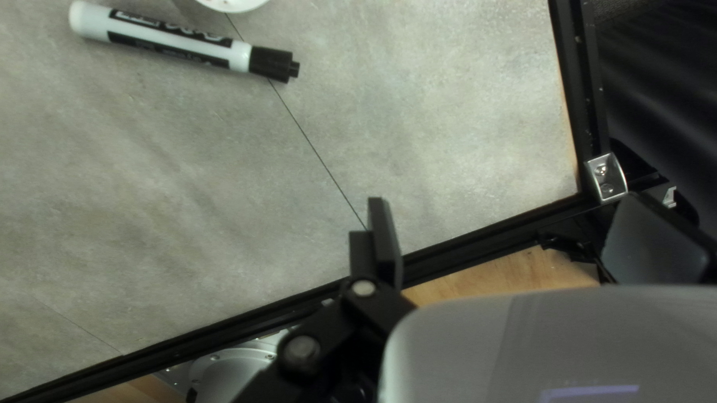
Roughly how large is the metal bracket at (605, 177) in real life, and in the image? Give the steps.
Actual size ~ 3.3 cm
Edges: (598, 156), (614, 200)
Apparent size = sqrt((614 - 598)**2 + (200 - 156)**2) = 47 px
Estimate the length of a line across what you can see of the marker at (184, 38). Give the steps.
Actual size ~ 1.5 cm
Edges: (179, 58), (187, 28)
Apparent size = sqrt((187 - 179)**2 + (58 - 28)**2) = 31 px
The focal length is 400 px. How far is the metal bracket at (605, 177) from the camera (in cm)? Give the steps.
Depth = focal length * actual size / apparent size = 400 * 3.3 / 47 = 28.1 cm
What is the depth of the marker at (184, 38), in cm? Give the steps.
Depth = focal length * actual size / apparent size = 400 * 1.5 / 31 = 19.4 cm
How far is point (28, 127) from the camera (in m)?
0.244
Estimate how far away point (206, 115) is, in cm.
24.8
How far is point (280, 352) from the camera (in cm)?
9.5
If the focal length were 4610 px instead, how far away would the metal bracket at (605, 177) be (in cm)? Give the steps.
Depth = focal length * actual size / apparent size = 4610 * 3.3 / 47 = 323.7 cm
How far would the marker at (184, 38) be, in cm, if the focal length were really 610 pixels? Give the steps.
Depth = focal length * actual size / apparent size = 610 * 1.5 / 31 = 29.5 cm
